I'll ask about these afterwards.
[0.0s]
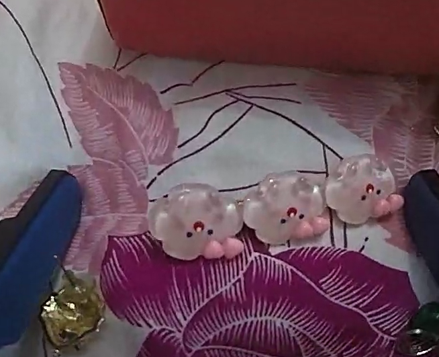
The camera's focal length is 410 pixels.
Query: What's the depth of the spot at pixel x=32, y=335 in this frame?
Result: 2.9 inches
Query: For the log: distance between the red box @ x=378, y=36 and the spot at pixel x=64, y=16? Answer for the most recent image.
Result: 3.1 inches
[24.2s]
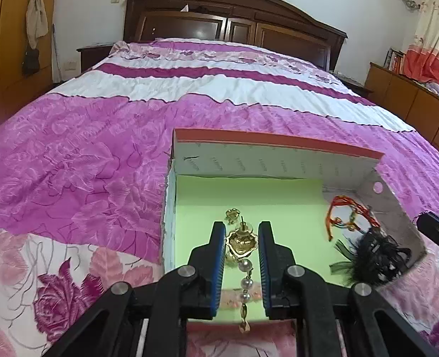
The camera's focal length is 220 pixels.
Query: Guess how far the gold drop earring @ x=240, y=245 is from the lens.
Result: 4.6 inches
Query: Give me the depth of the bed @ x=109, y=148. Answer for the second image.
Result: 10.8 inches
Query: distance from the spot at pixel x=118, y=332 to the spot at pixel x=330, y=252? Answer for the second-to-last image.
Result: 1.7 inches
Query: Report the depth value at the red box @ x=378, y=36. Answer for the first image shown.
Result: 3.1 inches
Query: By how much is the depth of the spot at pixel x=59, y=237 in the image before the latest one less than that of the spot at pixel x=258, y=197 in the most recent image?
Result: 6.9 inches
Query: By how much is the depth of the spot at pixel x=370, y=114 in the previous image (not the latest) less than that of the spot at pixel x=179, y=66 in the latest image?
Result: 29.4 inches
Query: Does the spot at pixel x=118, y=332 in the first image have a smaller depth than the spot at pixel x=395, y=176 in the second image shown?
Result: yes
